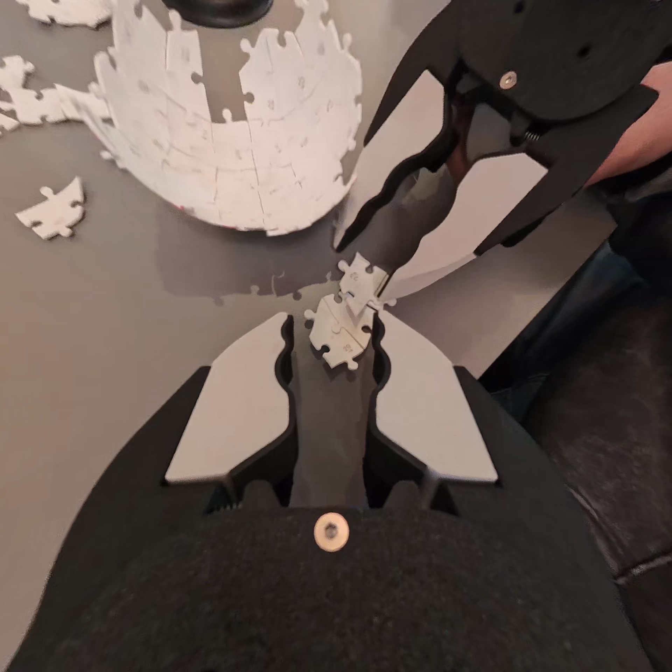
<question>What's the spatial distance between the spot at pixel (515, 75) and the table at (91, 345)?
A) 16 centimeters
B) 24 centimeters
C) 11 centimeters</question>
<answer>B) 24 centimeters</answer>
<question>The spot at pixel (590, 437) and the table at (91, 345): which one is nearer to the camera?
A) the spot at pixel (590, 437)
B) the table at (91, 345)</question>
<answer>B) the table at (91, 345)</answer>
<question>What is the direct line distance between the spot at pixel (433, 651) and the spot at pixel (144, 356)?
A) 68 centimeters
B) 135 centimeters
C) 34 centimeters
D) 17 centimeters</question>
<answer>D) 17 centimeters</answer>
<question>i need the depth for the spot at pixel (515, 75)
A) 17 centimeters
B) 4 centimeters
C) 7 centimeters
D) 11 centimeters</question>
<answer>D) 11 centimeters</answer>
